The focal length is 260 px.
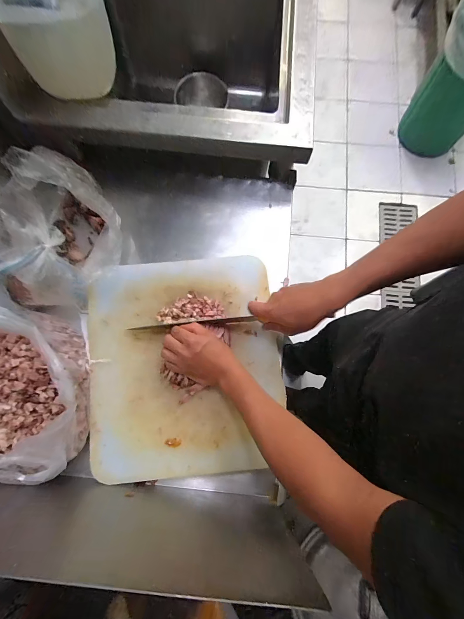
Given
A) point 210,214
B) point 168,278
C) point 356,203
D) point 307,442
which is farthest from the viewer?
point 356,203

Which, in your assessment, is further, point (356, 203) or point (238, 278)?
point (356, 203)

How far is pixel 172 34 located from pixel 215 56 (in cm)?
15.5

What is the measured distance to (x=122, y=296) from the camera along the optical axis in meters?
0.50

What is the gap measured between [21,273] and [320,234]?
138.3 cm

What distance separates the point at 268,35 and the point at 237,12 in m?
0.11

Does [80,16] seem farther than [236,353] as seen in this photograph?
Yes

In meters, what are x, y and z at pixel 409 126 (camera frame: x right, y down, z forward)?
(0.937, -0.933, 1.611)

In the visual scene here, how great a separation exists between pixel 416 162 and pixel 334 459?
6.266 ft

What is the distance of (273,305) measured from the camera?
1.406 feet

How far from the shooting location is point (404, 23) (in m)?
1.99

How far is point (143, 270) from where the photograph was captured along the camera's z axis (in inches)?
20.33

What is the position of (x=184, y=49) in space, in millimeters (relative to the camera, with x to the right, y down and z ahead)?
(-158, -819, 1011)

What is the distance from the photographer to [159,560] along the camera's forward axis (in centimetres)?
32.0

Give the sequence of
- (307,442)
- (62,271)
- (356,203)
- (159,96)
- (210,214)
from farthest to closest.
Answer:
(356,203) > (159,96) > (210,214) > (62,271) > (307,442)

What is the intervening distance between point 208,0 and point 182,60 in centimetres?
16.6

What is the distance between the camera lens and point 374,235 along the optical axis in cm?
148.2

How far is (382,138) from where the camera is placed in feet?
5.66

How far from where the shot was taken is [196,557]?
12.97 inches

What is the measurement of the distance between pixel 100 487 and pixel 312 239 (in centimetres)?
143.8

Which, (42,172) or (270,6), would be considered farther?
(270,6)

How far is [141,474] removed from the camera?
0.39 m

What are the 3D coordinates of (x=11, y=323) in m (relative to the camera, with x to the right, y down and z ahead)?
(-0.338, 0.028, 0.395)
